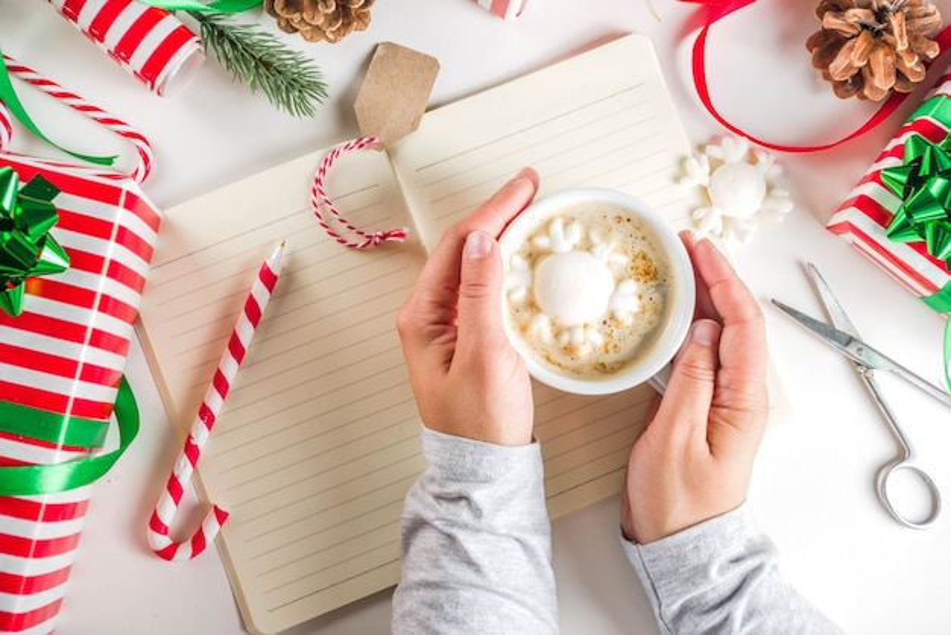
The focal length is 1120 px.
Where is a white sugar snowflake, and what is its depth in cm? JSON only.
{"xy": [736, 189], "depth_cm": 52.8}
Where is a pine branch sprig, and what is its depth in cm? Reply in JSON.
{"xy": [263, 64], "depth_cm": 51.5}
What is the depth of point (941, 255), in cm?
49.1
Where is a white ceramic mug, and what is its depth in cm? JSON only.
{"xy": [669, 290], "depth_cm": 48.2}
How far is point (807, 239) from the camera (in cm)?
53.8
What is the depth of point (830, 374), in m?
0.533
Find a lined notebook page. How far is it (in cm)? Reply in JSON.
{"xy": [564, 149], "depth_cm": 53.6}
